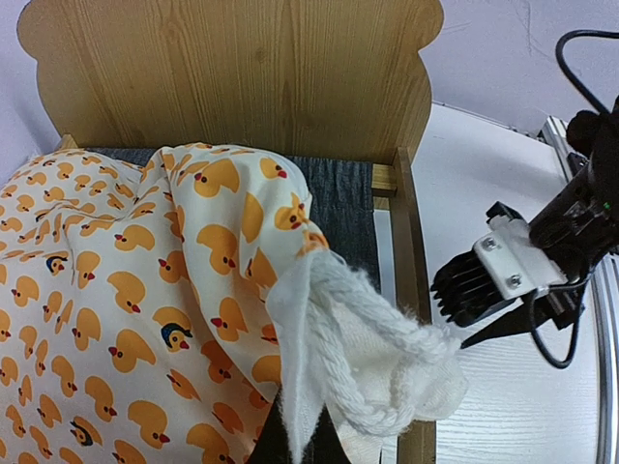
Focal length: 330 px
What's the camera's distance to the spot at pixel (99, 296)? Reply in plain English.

From the lens, the spot at pixel (99, 296) is about 133 millimetres away.

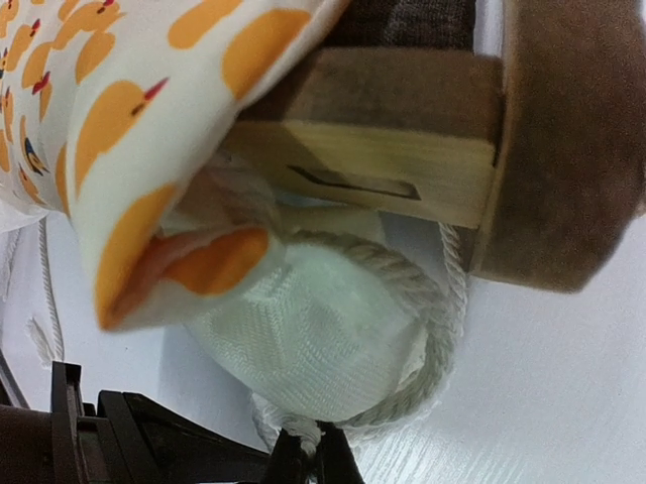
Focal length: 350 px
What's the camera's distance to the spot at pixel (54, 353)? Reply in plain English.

From the lens, the spot at pixel (54, 353) is about 243 millimetres away.

